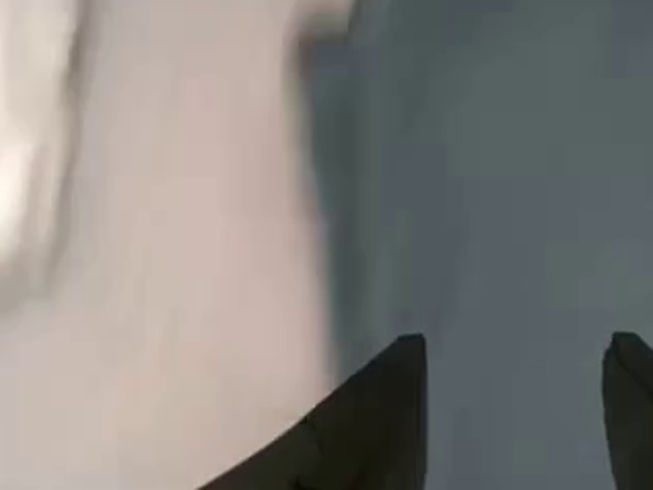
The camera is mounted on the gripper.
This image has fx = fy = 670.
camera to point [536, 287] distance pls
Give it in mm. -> 272 mm
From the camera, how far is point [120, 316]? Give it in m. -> 0.297 m
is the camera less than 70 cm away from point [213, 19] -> yes
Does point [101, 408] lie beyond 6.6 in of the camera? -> yes
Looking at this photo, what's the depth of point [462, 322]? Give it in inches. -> 10.7 in
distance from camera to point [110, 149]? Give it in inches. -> 12.7 in
